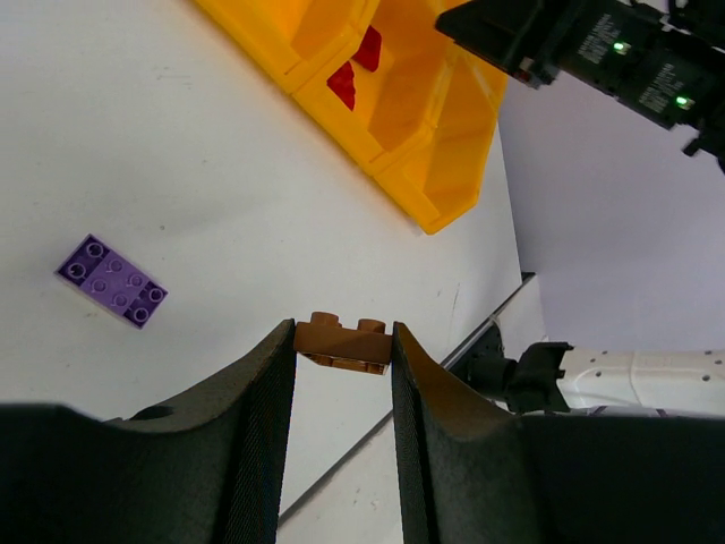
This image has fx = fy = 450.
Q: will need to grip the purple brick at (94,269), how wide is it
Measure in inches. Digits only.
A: 1.2
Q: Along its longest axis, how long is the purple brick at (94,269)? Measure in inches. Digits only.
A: 2.4
